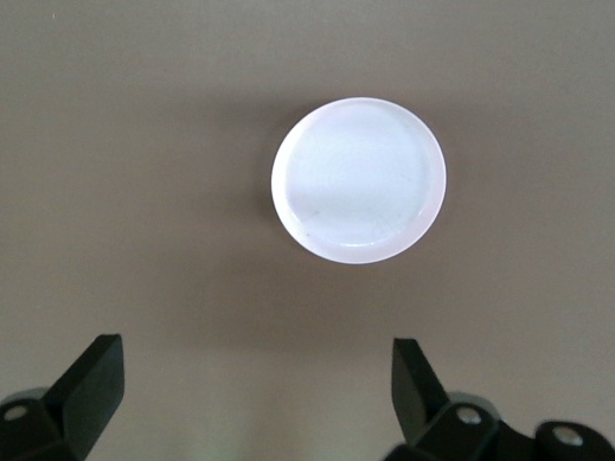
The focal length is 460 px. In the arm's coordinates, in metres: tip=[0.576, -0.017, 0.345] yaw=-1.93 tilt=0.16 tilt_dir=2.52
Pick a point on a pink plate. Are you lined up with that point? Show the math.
Pink plate: pixel (358, 180)
Spot straight below the gripper: (291, 153)
Gap right in the picture ≈ 0.073 m
Gap up in the picture ≈ -0.032 m
Picture right, in the arm's axes = (cos(yaw), sin(yaw)) = (cos(-1.93), sin(-1.93)) = (-0.352, -0.936)
Picture up, in the arm's axes = (-sin(yaw), cos(yaw)) = (0.936, -0.352)
Move = gap right * picture right + gap up * picture up = 0.073 * (-0.352, -0.936) + (-0.032) * (0.936, -0.352) = (-0.056, -0.057) m
New position = tip + move = (0.576, -0.017) + (-0.056, -0.057) = (0.520, -0.074) m
Length of the move = sqrt((-0.056)^2 + (-0.057)^2) = 0.080 m
Lined up (within 0.02 m)? 0.080 >= 0.02, so no
